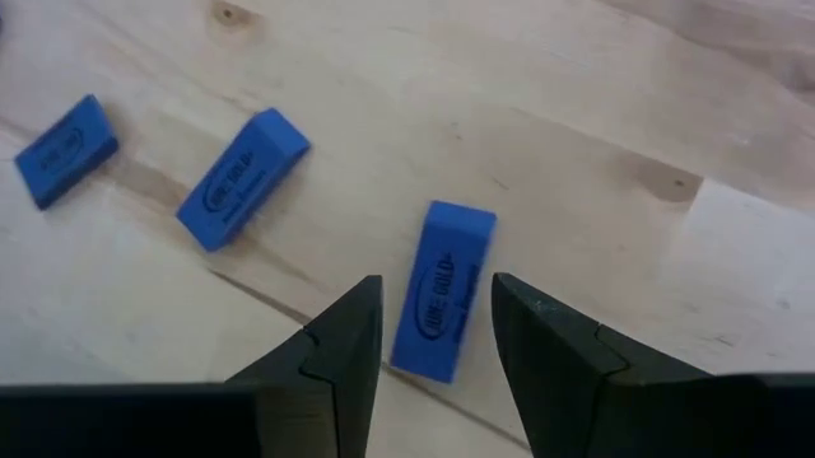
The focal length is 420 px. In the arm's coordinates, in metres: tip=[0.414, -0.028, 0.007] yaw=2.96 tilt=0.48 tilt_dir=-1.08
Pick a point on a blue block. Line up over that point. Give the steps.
Blue block: at (456, 233)
Going straight down, the gripper lands at: (450, 292)
Gap right in the picture ≈ 0.002 m
Gap up in the picture ≈ 0.017 m
Picture right, in the arm's axes = (cos(yaw), sin(yaw)) = (cos(2.96), sin(2.96)) = (-0.984, 0.181)
Picture up, in the arm's axes = (-sin(yaw), cos(yaw)) = (-0.181, -0.984)
Move = gap right * picture right + gap up * picture up = 0.002 * (-0.984, 0.181) + 0.017 * (-0.181, -0.984) = (-0.005, -0.016) m
Target = tip + move = (0.414, -0.028) + (-0.005, -0.016) = (0.409, -0.044) m
Length of the move = sqrt((-0.005)^2 + (-0.016)^2) = 0.017 m
Lined up to begin with (within 0.02 m)? 0.017 < 0.02, so yes
